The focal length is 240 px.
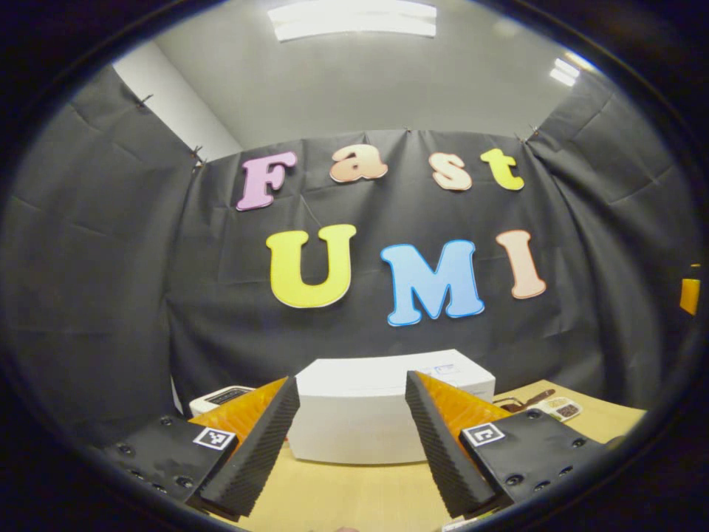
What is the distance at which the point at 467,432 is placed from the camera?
0.06m

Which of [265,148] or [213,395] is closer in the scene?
[213,395]

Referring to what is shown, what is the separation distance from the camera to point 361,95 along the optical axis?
1.73m

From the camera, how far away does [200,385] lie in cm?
71.8

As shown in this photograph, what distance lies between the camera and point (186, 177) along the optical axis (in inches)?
39.65

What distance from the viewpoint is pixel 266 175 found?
1046 mm

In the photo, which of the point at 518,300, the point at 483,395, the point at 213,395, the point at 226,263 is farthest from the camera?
the point at 226,263

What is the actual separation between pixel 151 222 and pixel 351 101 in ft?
7.01

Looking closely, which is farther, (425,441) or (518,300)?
(518,300)

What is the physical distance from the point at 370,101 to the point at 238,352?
8.253 ft

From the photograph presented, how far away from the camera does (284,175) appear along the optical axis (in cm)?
105.5

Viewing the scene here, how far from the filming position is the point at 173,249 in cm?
87.9

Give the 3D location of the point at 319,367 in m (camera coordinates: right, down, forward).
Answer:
(-0.093, 0.308, 0.573)

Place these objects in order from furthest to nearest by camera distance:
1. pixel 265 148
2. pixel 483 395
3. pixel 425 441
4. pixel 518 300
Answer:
pixel 265 148, pixel 518 300, pixel 483 395, pixel 425 441

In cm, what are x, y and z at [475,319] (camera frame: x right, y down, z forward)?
(43.2, 21.4, 74.6)

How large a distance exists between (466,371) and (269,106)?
280.1cm

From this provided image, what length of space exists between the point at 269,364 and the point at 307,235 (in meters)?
0.57

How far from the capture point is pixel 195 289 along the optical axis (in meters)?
0.82

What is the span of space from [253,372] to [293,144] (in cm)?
128.4

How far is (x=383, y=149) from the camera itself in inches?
41.26

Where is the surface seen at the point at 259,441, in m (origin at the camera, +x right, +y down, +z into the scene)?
(-0.040, 0.084, 0.067)

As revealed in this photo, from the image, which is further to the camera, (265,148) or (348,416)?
(265,148)

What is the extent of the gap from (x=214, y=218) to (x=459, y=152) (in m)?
1.31
